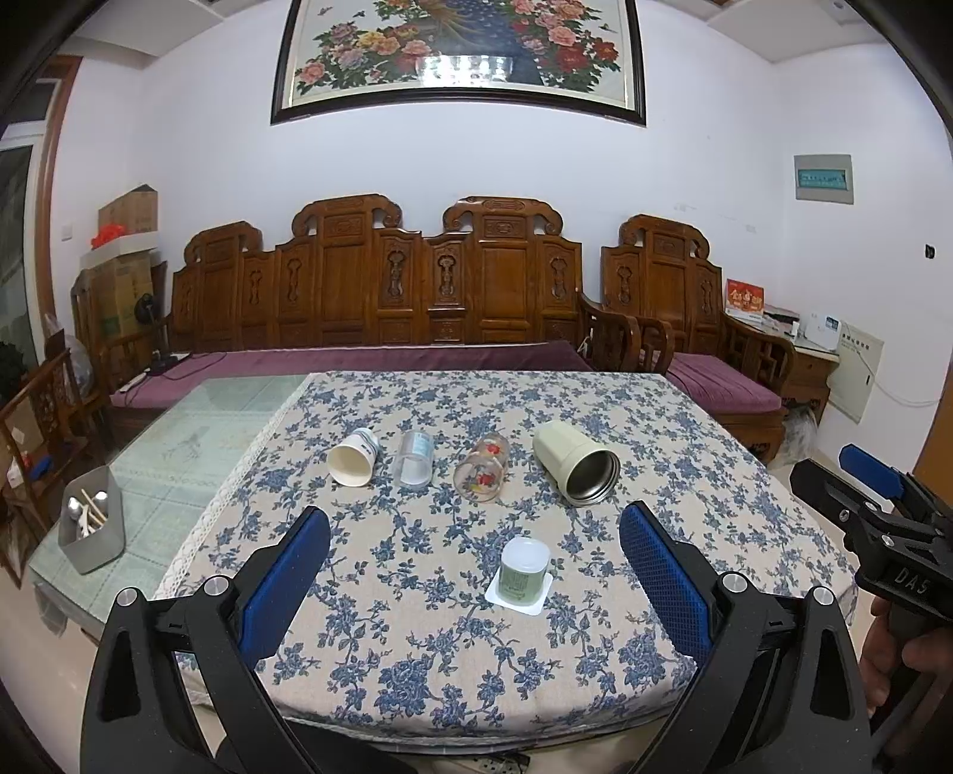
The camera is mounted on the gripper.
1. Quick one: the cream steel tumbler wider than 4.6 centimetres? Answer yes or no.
Yes.
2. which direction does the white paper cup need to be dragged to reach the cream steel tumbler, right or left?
Right.
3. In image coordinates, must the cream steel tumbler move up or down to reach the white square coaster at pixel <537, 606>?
Down.
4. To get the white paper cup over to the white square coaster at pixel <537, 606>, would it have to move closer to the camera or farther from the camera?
Closer.
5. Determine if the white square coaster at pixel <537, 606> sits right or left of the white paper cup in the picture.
Right.
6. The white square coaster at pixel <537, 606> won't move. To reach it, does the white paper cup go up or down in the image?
Down.
